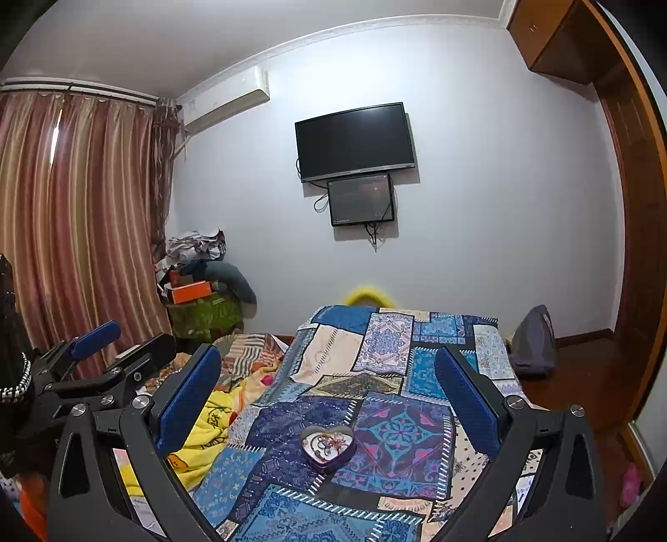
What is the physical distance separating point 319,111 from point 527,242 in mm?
1640

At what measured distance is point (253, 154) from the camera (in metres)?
1.75

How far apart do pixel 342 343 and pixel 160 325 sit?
1551mm

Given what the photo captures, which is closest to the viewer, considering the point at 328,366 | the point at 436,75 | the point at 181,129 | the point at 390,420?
the point at 390,420

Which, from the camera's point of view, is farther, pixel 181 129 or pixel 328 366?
pixel 181 129

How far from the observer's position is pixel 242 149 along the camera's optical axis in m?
1.76

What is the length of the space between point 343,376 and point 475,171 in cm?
139.5

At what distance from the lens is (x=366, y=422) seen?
1.453 ft

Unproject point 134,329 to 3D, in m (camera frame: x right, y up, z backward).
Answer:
(-1.424, -0.399, -1.506)

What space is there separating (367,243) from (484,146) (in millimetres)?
1013

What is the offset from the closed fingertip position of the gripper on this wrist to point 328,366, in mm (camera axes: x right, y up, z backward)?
(9, -249, -652)

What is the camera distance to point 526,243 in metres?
1.26

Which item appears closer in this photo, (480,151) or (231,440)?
(231,440)

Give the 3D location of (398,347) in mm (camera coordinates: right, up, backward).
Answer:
(247, -240, -820)

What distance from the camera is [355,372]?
2.418 ft

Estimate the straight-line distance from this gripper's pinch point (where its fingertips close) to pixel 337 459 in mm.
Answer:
347

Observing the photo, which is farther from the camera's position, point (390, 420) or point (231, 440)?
point (231, 440)

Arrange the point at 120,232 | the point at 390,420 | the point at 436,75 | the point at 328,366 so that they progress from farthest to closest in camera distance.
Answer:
the point at 120,232 > the point at 436,75 > the point at 328,366 > the point at 390,420

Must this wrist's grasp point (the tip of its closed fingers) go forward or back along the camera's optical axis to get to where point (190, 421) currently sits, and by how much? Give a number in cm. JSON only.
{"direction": "back", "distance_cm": 4.6}

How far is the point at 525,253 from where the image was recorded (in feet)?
4.18

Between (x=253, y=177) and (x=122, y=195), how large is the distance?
1.10 meters

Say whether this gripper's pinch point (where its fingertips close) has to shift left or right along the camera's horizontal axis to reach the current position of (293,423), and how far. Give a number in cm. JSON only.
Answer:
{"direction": "left", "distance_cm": 6.8}

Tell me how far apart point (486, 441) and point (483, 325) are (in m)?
0.91

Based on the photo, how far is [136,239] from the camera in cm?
161.0

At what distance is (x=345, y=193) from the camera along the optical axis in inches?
59.83

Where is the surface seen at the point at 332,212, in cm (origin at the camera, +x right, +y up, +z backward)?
(4.2, 39.6, -157.3)

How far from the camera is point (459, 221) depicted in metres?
1.40
